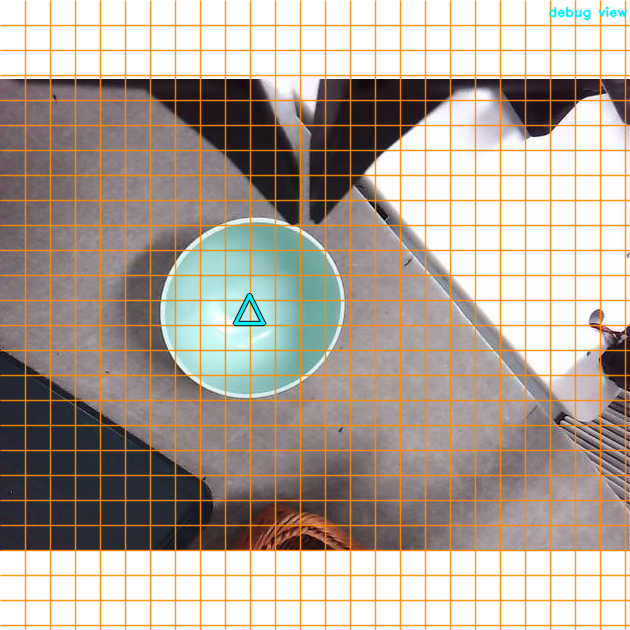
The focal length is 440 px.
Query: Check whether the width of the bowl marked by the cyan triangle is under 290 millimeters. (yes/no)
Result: Yes.
